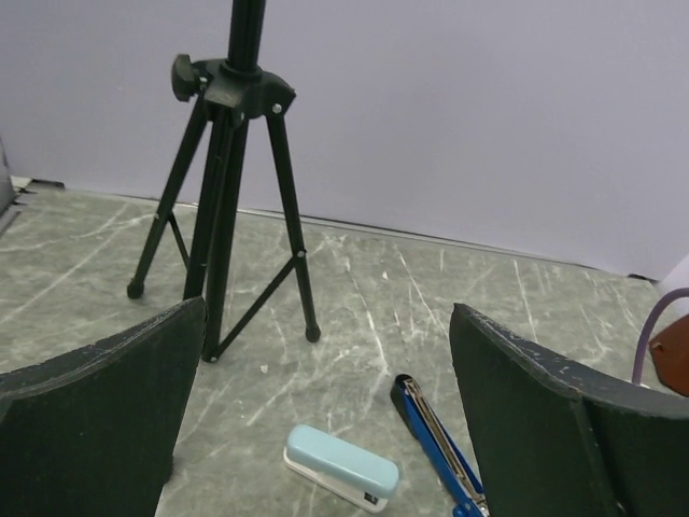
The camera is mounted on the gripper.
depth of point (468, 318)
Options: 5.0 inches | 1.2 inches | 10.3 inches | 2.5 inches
5.0 inches
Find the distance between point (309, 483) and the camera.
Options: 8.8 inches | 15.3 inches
15.3 inches
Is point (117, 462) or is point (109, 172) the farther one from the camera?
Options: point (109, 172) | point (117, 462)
point (109, 172)
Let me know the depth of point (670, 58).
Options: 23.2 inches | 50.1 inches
23.2 inches
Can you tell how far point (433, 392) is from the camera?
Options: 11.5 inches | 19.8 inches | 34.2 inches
19.8 inches
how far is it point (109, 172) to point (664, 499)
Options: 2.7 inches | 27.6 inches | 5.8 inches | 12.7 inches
27.6 inches
